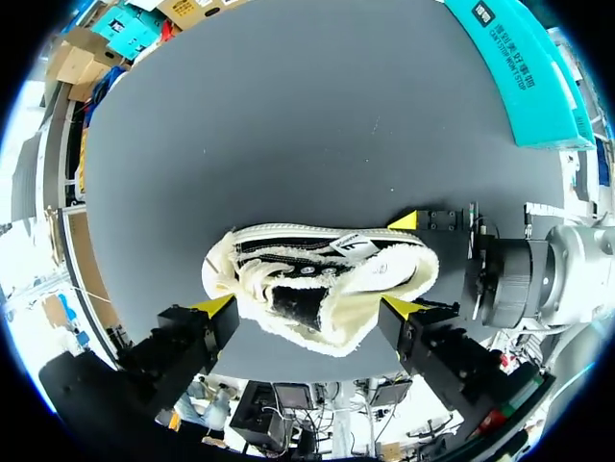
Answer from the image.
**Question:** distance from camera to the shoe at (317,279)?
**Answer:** roughly 137 mm

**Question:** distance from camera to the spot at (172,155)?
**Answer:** roughly 231 mm

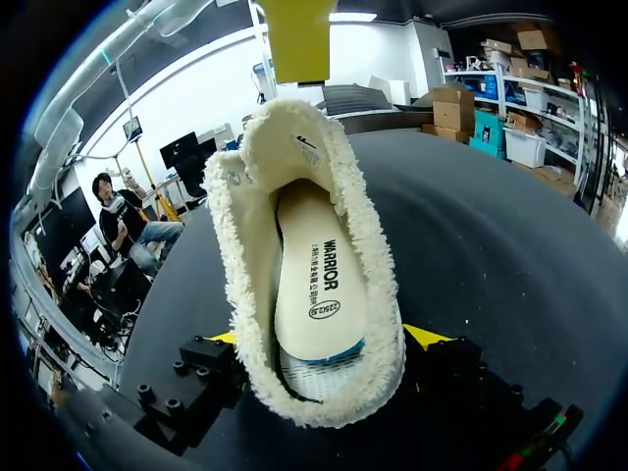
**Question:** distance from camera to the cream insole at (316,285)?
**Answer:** roughly 101 mm

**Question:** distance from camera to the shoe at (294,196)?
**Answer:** roughly 146 mm

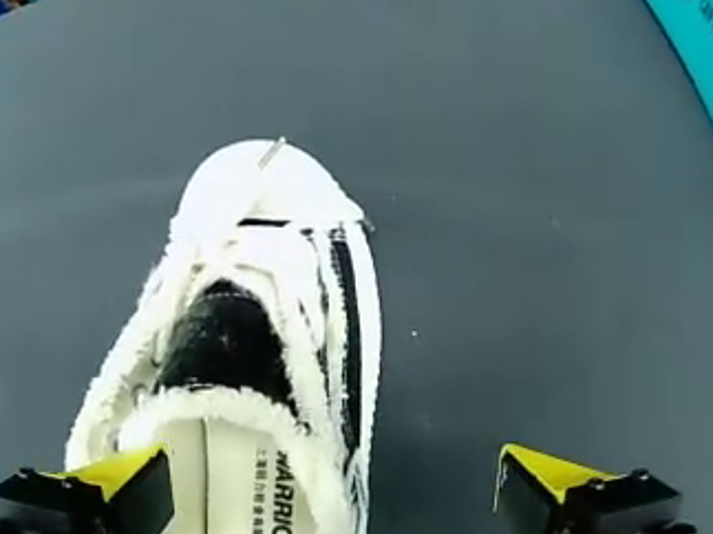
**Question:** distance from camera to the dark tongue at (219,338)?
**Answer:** roughly 116 mm

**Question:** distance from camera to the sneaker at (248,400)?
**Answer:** roughly 104 mm

